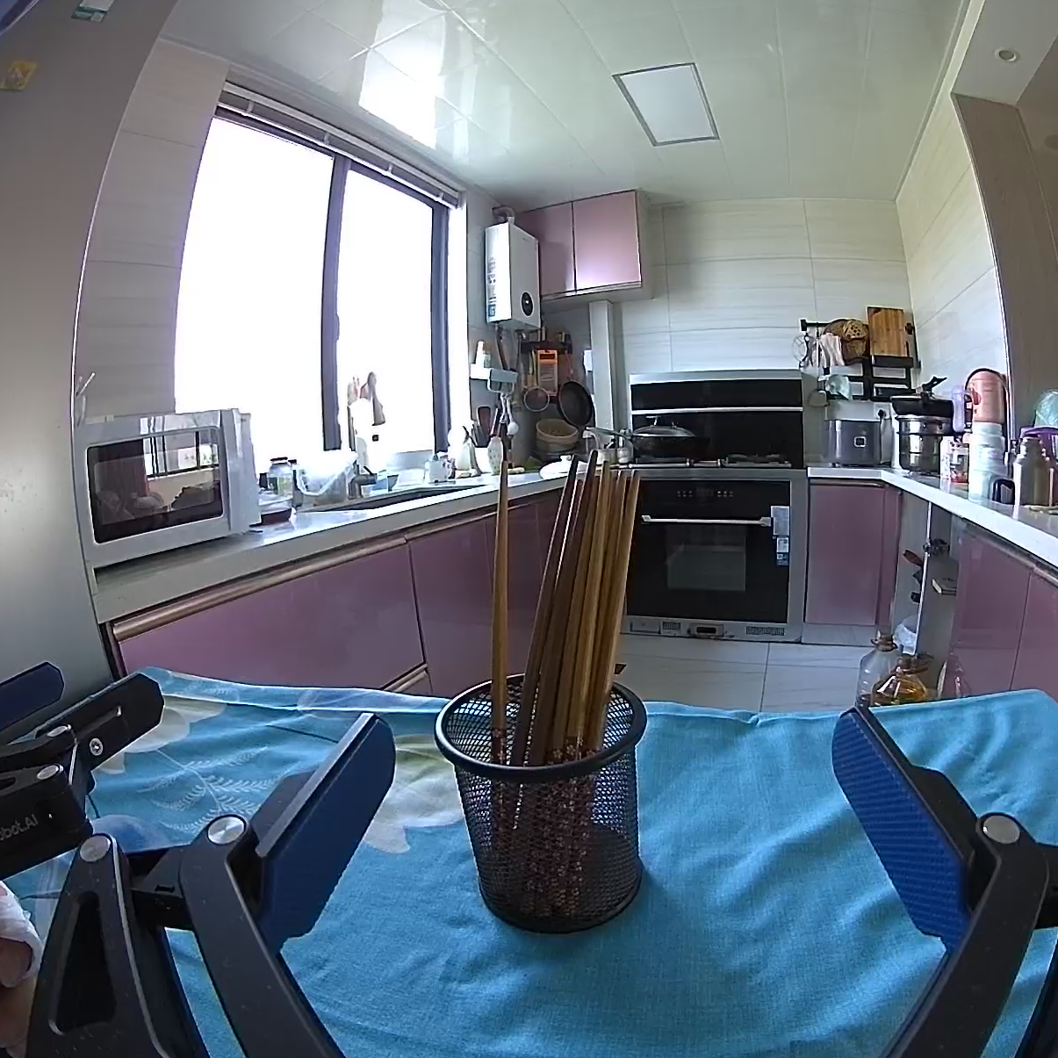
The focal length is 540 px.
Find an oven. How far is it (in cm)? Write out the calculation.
Location: (721, 536)
Opposite edges: (713, 638), (722, 468)
Size in pixels = √((722 − 713)² + (638 − 468)²) = 170 px
Actual size ≈ 77.8 cm
Depth = focal length × actual size ÷ size in pixels = 540 × 77.8 ÷ 170 = 247.1 cm
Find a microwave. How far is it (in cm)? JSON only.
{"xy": [169, 481], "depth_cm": 72.6}
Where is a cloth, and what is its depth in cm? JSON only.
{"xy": [765, 960], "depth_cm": 17.9}
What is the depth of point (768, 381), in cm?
254.2
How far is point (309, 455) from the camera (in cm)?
165.1
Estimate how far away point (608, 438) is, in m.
2.81
